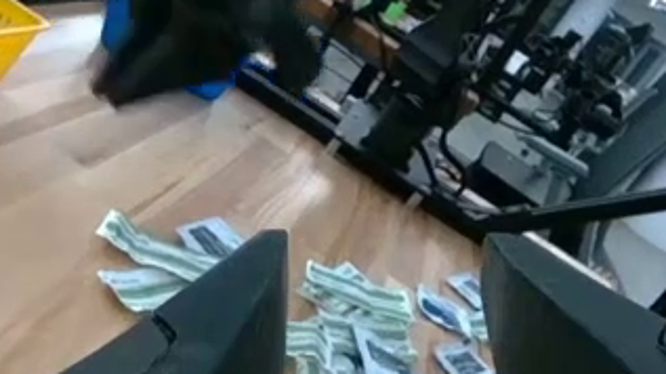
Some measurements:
<question>Compute the depth of the surface at [148, 118] in camera coordinates. Report lengths in inches. No need to be exact. Just the number.</question>
<answer>22</answer>
<question>Give me the range from the camera to the surface at [641, 160]. Report lengths in inches. No need to be exact. Just the number.</question>
<answer>79</answer>
<question>Are the camera and the surface at [343, 246] separated by more than 40 inches?</question>
<answer>No.</answer>
<question>From the camera's point of view, is the surface at [40, 358] or the surface at [398, 106] farther away?</question>
<answer>surface at [398, 106]</answer>
<question>What is the distance between the camera and the surface at [578, 354] in inches? No need to be exact. Just the number.</question>
<answer>3</answer>
